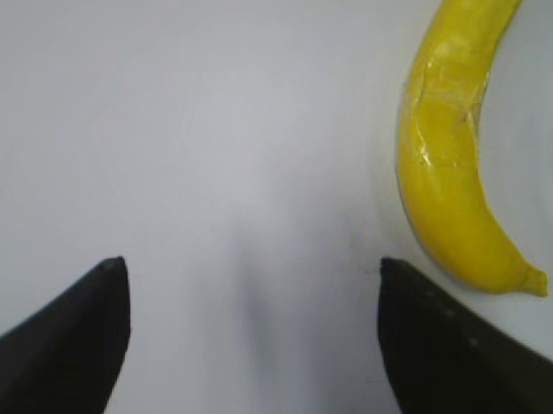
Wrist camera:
the banana at (452, 220) sideways correction (centimetres; positive means right)	8
end effector to the banana at (452, 220) axial (centimetres)	7
